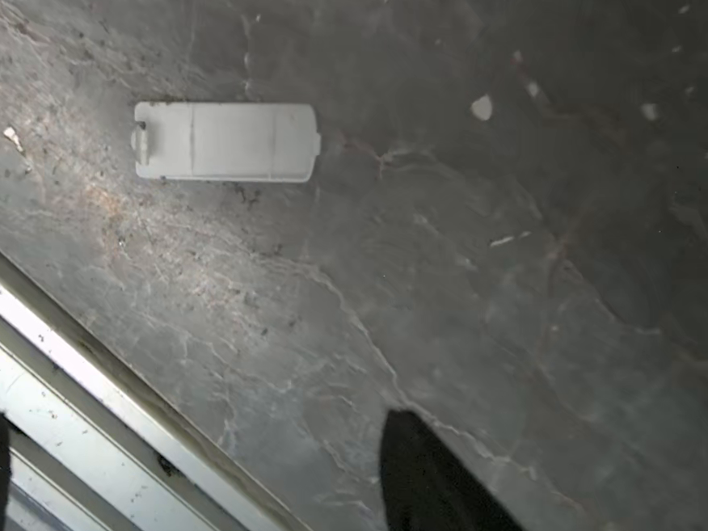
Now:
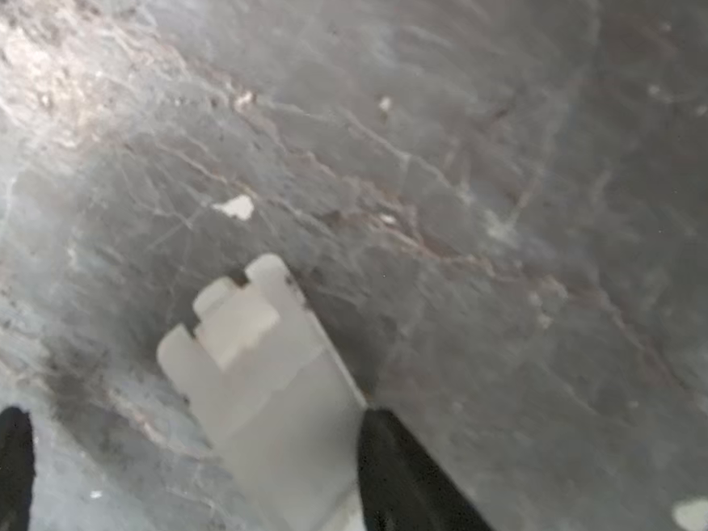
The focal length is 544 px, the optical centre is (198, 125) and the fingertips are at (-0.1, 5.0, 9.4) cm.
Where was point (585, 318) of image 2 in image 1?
out of view
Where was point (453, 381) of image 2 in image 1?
[347, 41]
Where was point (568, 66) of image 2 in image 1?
out of view
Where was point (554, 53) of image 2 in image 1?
out of view
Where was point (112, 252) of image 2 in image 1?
out of view
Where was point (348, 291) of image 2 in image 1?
out of view
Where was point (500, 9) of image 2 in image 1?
out of view
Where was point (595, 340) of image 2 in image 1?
[412, 5]
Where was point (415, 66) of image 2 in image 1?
out of view
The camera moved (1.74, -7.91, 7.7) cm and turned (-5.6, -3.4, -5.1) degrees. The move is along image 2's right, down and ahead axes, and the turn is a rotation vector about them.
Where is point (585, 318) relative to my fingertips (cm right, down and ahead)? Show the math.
Match in image 1: out of view, so can't triangulate
Depth ≈ 8.8 cm
Right of the camera = (x - centre x) * depth / focal length = (585 - 198) * 8.8 / 544 = 6.3 cm
Down from the camera = (y - centre y) * depth / focal length = (318 - 125) * 8.8 / 544 = 3.1 cm
Offset = (right, down, depth) - fingertips = (6.3, 3.1, 8.8) - (-0.1, 5.0, 9.4) = (6.4, -1.9, -0.6) cm
Between the fingers? no
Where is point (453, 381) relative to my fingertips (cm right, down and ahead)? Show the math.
Match in image 1: (347, 41)
Lens distortion: small
With the camera's turn undone = (347, 41) rotated by (5.6, 3.4, 5.1) degrees = (395, -1)
Parallax in y = -1 - 381 = -382 px
Pixels from centre = -1 - 125 = -126 px
Depth = (focal length * move down - pixels from centre * move ahead) / parallax = (544 * (-7.91) - (-126) * 7.7) / (-382) = (-4303.04 - (-970.2)) / (-382) = -3332.84 / (-382) = 8.7 cm
Right of the camera ≈ 4.1 cm
Down from the camera ≈ 3.9 cm
Offset = (right, down, depth) - fingertips = (4.1, 3.9, 8.7) - (-0.1, 5.0, 9.4) = (4.2, -1.1, -0.7) cm
Between the fingers? maybe
